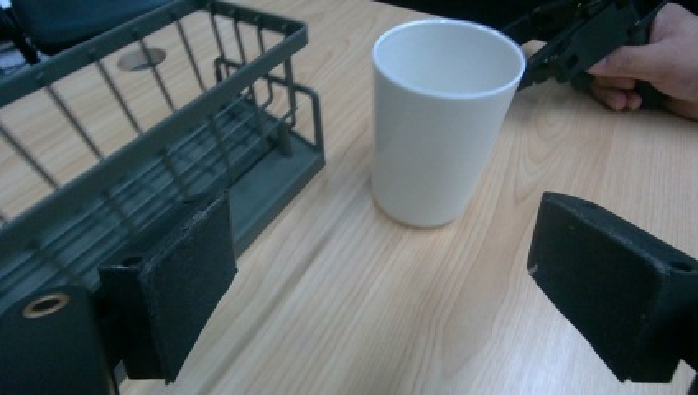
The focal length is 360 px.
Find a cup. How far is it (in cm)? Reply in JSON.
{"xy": [450, 65], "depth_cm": 20.5}
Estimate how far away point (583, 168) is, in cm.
26.3
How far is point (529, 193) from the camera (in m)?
0.25
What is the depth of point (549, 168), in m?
0.26
